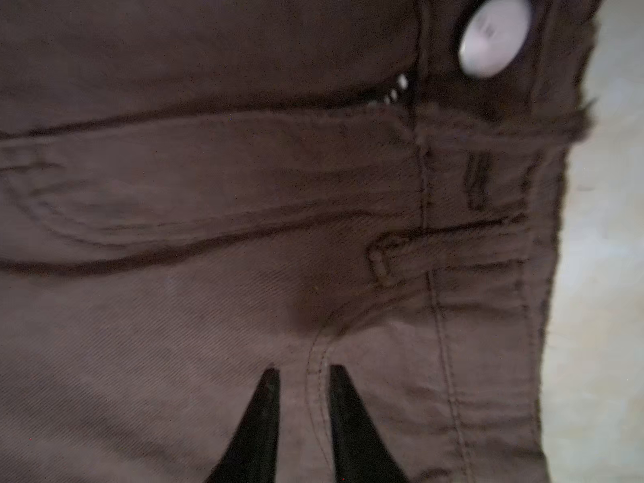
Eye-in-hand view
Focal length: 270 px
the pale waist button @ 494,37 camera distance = 0.087 metres
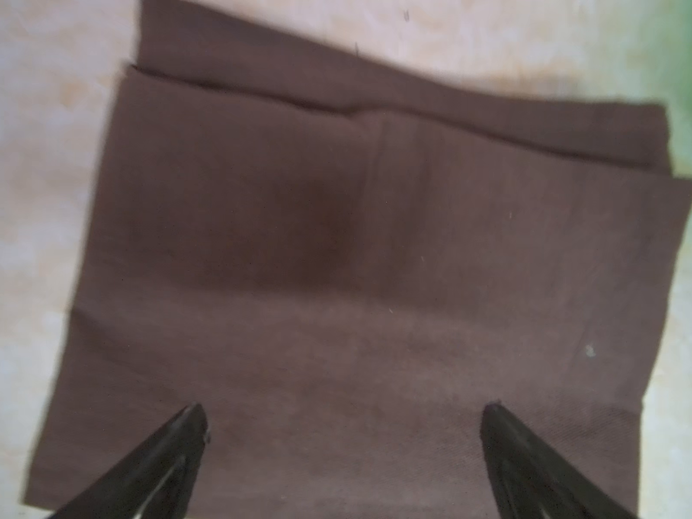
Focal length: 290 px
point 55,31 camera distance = 0.192 metres
